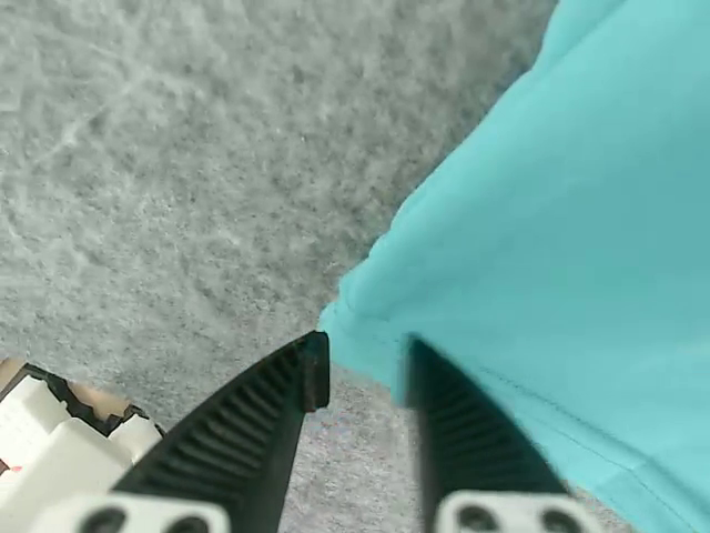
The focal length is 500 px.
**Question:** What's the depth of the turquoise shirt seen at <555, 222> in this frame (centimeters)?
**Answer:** Approx. 12.0 centimeters

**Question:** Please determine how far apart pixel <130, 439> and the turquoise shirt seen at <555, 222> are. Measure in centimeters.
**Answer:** Approx. 21.8 centimeters

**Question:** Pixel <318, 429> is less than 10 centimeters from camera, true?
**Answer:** Nope

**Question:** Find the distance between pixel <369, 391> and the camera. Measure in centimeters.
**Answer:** Approx. 19.5 centimeters

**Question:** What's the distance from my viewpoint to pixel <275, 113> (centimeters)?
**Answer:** Approx. 13.9 centimeters

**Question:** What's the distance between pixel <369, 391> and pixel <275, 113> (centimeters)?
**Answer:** Approx. 11.0 centimeters

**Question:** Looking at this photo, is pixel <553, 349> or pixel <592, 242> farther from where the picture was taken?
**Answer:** Pixel <553, 349>

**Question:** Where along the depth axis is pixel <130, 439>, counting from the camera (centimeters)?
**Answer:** Approx. 23.9 centimeters

